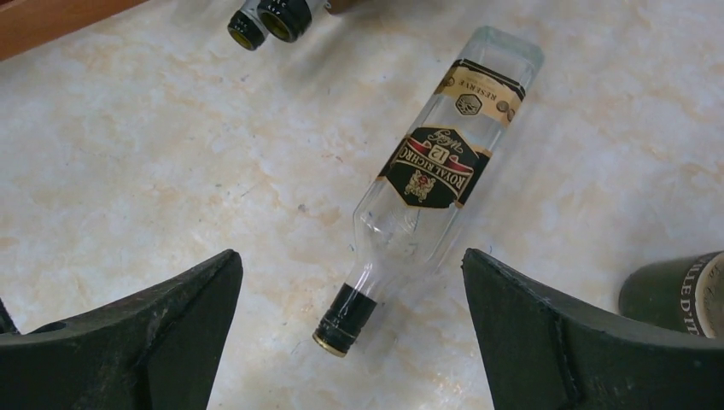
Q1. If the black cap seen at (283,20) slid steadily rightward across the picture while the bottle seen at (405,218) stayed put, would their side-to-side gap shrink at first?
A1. yes

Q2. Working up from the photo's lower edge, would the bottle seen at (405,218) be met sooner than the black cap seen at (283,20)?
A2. yes

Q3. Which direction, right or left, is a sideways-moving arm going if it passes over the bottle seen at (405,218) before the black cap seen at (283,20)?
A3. left

